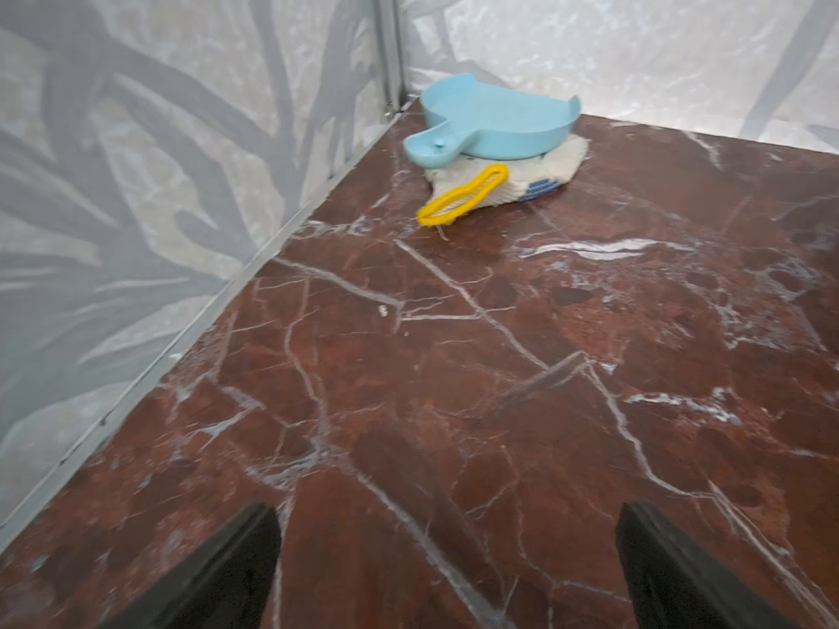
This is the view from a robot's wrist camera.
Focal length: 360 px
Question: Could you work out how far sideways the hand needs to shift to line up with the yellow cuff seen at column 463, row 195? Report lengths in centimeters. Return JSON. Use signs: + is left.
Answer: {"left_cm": -1.2}

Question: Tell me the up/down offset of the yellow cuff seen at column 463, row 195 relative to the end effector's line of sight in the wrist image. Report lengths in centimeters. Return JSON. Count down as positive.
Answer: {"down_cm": -4.6}

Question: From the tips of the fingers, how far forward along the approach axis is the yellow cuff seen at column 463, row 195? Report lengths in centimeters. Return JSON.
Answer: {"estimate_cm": 19.9}

